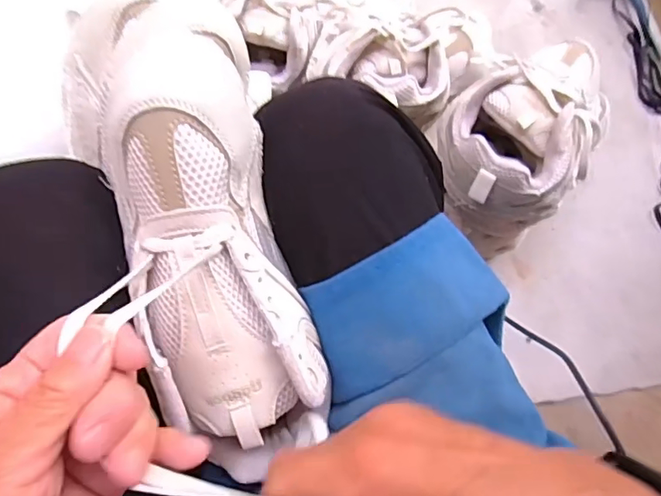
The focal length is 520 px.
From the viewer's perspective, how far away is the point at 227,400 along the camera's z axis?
0.864ft

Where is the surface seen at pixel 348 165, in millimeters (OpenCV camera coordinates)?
(9, -43, 278)

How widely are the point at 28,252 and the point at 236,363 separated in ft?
0.385

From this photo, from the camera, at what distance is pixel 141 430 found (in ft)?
0.654

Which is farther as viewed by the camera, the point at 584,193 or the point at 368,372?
the point at 584,193

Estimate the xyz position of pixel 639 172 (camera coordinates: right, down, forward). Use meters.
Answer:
(0.467, -0.116, 0.838)

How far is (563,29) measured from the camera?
2.735ft

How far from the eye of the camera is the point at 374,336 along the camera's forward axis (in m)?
0.294

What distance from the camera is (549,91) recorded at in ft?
1.597

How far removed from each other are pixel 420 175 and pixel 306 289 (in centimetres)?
10.3

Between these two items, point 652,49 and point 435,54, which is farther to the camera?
point 652,49

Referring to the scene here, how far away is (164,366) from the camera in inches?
9.84

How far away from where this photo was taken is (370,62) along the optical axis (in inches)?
21.22

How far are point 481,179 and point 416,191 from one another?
0.176 m

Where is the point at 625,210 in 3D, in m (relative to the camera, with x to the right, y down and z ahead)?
(0.440, -0.057, 0.825)

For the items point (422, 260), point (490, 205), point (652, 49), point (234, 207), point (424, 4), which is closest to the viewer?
point (234, 207)

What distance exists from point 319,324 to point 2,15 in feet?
1.630

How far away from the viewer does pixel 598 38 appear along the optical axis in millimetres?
850

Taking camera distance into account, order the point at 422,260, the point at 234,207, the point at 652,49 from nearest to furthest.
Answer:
the point at 234,207, the point at 422,260, the point at 652,49

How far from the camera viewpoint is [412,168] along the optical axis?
1.057 feet

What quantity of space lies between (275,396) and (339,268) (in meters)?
0.076

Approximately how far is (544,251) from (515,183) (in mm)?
356
